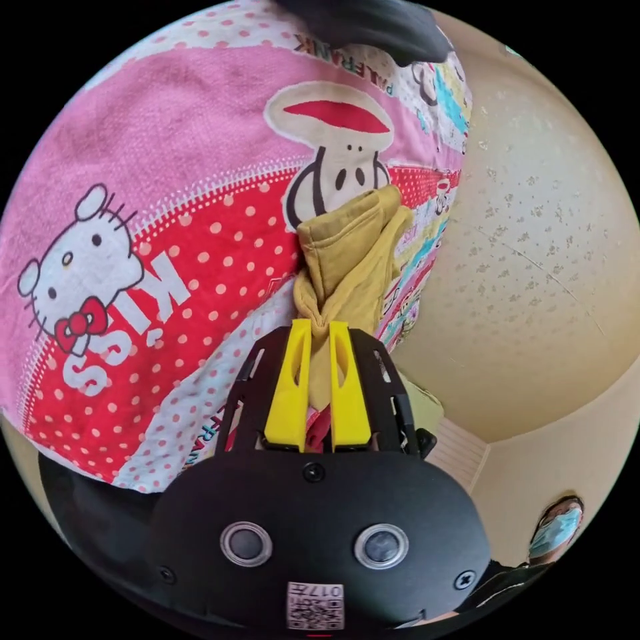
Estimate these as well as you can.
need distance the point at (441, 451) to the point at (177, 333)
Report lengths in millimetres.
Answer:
Just about 3916 mm.
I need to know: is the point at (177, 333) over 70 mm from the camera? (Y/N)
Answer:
Y
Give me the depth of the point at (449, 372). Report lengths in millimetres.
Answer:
Maybe 2252 mm.
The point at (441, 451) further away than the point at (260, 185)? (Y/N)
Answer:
Y
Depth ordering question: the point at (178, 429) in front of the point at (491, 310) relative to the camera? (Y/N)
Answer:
Y
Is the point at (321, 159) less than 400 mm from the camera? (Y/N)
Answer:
Y
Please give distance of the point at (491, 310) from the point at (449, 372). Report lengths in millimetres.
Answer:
It's about 1193 mm.
